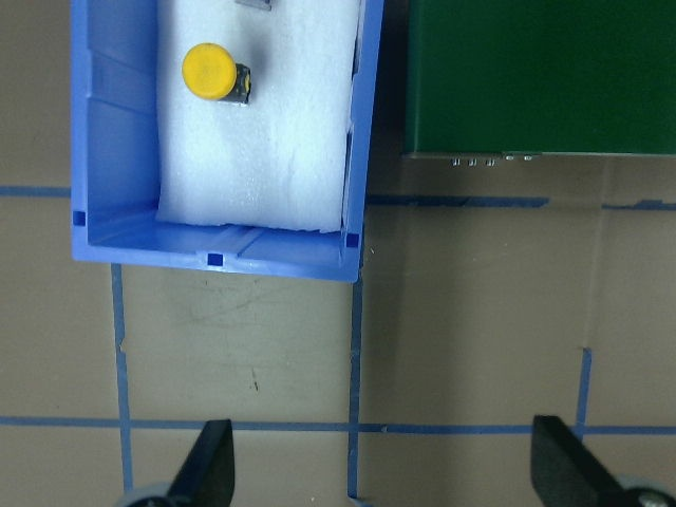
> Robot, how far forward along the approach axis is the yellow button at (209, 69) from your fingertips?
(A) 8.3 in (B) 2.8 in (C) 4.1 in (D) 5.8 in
(A) 8.3 in
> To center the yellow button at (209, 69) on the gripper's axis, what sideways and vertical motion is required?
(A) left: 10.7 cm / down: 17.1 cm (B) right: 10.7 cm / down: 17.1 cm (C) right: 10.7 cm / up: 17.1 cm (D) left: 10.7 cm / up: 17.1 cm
(D) left: 10.7 cm / up: 17.1 cm
